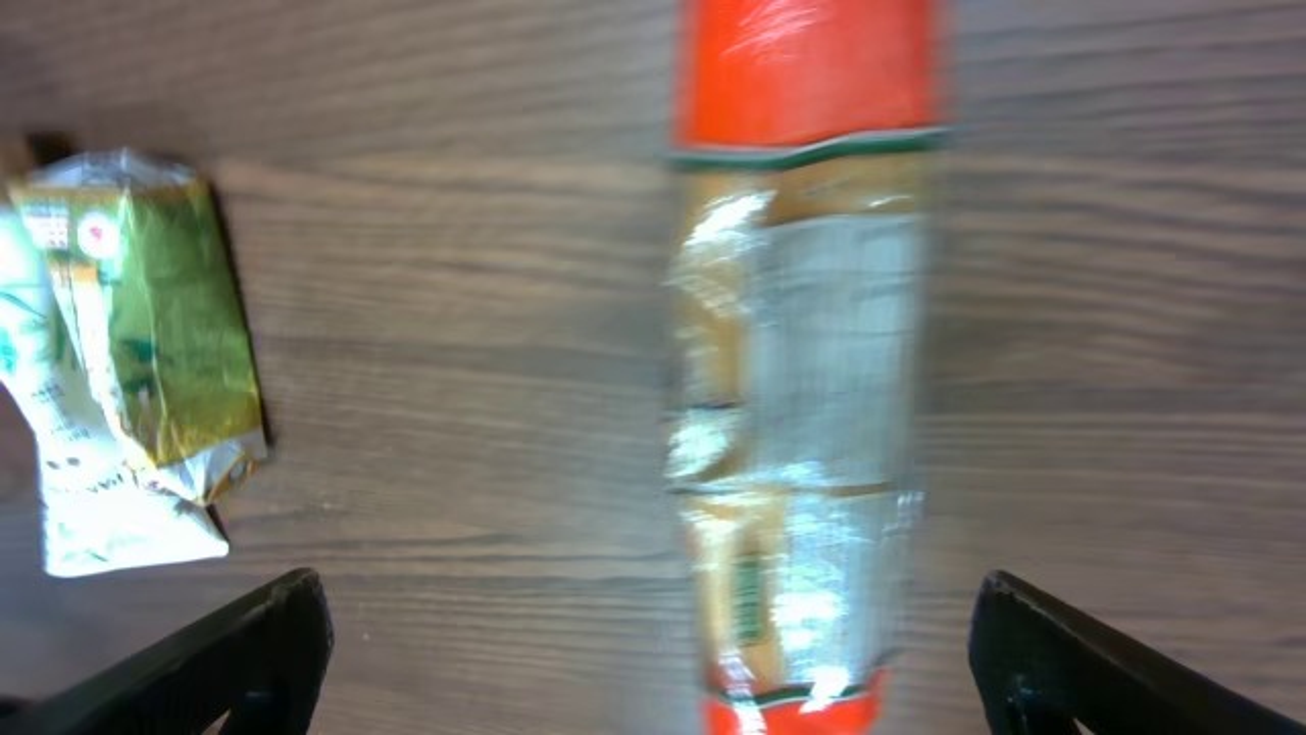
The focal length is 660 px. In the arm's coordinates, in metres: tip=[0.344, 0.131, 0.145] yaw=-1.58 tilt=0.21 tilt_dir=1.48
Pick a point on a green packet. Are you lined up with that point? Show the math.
Green packet: pixel (115, 207)
Going straight down, the gripper lands at: (726, 342)
Offset right in the picture ≈ -0.216 m
Offset up in the picture ≈ 0.027 m
Picture right, in the arm's axes = (cos(yaw), sin(yaw)) = (cos(-1.58), sin(-1.58)) = (-0.009, -1.000)
Picture up, in the arm's axes = (-sin(yaw), cos(yaw)) = (1.000, -0.009)
Move = offset right * picture right + offset up * picture up = -0.216 * (-0.009, -1.000) + 0.027 * (1.000, -0.009) = (0.029, 0.216) m
Target = tip + move = (0.344, 0.131) + (0.029, 0.216) = (0.373, 0.347) m
Length of the move = sqrt(0.029^2 + 0.216^2) = 0.218 m
Lined up (within 0.02 m)? 0.218 >= 0.02, so no
